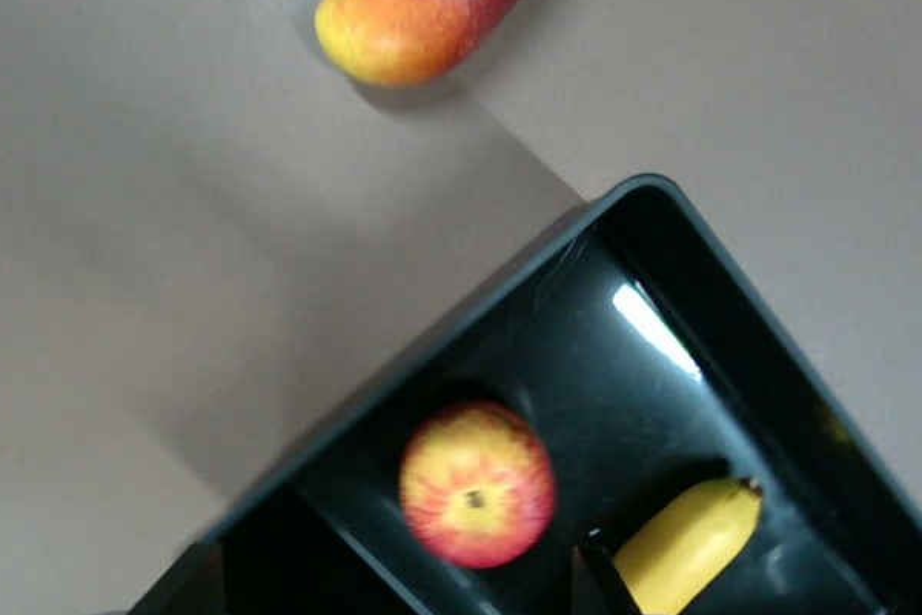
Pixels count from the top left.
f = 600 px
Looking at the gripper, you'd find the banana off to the right in this shot.
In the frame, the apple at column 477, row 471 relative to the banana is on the left.
